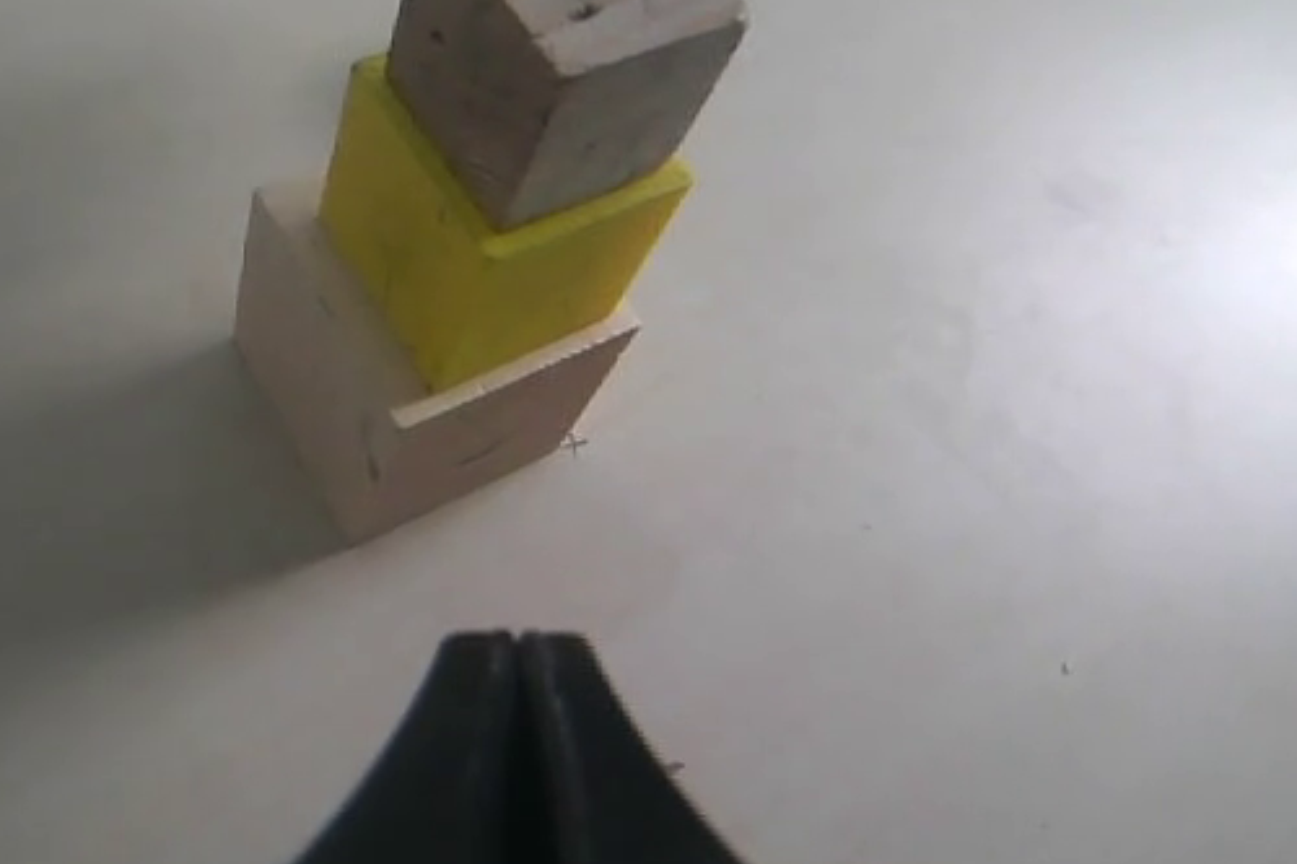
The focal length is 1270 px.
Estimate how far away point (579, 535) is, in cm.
39.7
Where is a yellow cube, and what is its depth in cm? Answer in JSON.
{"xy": [470, 291], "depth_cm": 28.2}
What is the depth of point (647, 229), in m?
0.306
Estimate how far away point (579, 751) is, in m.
0.093
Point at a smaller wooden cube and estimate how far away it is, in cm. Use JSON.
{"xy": [390, 447], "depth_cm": 32.2}
